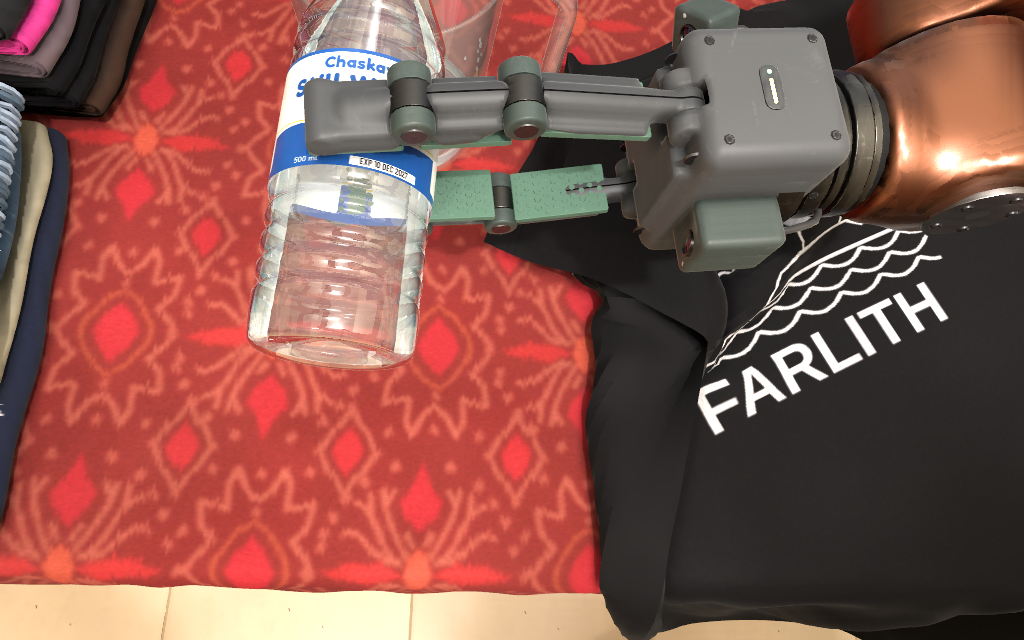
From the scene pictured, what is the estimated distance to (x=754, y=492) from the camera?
1.466 ft

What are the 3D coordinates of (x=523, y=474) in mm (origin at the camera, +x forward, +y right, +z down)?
(440, 7, 92)

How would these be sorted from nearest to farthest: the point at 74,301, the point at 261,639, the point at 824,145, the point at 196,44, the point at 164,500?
the point at 824,145, the point at 164,500, the point at 74,301, the point at 196,44, the point at 261,639

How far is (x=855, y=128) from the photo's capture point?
0.300 metres

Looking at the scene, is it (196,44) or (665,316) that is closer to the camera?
(665,316)

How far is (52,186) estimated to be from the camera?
0.449 meters

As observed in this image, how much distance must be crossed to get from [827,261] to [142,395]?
1.473ft

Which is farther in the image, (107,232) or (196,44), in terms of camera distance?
(196,44)

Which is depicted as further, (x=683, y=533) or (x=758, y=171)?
(x=683, y=533)

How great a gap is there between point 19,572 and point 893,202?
1.534 ft

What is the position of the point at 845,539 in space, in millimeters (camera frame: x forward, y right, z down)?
(443, 200, 131)

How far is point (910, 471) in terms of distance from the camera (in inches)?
18.33

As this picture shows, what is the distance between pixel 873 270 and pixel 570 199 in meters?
0.281

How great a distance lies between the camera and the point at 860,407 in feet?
1.566

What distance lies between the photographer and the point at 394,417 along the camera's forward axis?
443 millimetres

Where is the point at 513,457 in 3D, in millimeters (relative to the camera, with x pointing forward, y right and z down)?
(443, 1, 82)

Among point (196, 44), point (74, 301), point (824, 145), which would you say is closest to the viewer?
point (824, 145)

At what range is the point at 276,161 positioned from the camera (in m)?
0.281

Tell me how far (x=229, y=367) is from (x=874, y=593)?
1.330 feet

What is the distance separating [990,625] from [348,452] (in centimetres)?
44.2

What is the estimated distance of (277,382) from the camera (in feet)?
1.451

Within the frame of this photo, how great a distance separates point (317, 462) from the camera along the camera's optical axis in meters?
0.428

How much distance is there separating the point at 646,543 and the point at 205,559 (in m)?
0.241
